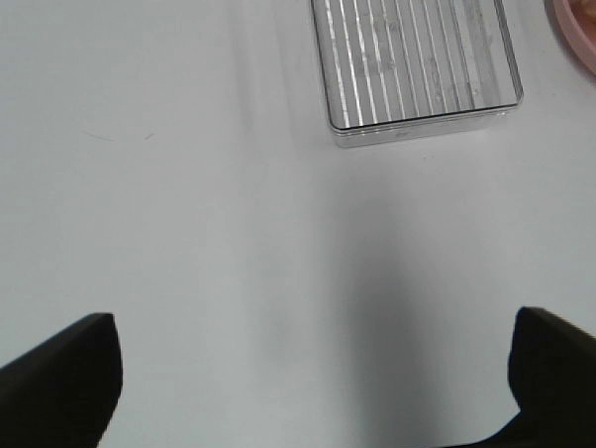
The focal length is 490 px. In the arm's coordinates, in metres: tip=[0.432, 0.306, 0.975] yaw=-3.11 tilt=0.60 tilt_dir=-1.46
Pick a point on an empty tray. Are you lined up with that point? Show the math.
Empty tray: at (417, 69)
Spot straight below the gripper: (323, 336)
Offset right in the image ≈ 0.074 m
Offset up in the image ≈ 0.211 m
Image right, in the arm's axes = (cos(yaw), sin(yaw)) = (cos(-3.11), sin(-3.11)) = (-1.000, -0.032)
Image up, in the arm's axes = (-sin(yaw), cos(yaw)) = (0.032, -1.000)
Move = offset right × image right + offset up × image up = 0.074 × (-1.000, -0.032) + 0.211 × (0.032, -1.000) = (-0.067, -0.213) m
Target = tip + move = (0.432, 0.306) + (-0.067, -0.213) = (0.365, 0.093) m
Length of the move = √((-0.067)² + (-0.213)²) = 0.223 m
Lined up (within 0.02 m)? 0.223 ≥ 0.02, so no
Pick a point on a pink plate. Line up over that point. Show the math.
Pink plate: at (594, 41)
Spot straight below the gripper: (323, 336)
Offset right in the image ≈ 0.210 m
Offset up in the image ≈ 0.230 m
Image right, in the arm's axes = (cos(yaw), sin(yaw)) = (cos(-3.11), sin(-3.11)) = (-1.000, -0.032)
Image up, in the arm's axes = (-sin(yaw), cos(yaw)) = (0.032, -1.000)
Move = offset right × image right + offset up × image up = 0.210 × (-1.000, -0.032) + 0.230 × (0.032, -1.000) = (-0.203, -0.237) m
Target = tip + move = (0.432, 0.306) + (-0.203, -0.237) = (0.229, 0.069) m
Length of the move = √((-0.203)² + (-0.237)²) = 0.312 m
Lined up before moving (within 0.02 m)? 0.312 ≥ 0.02, so no
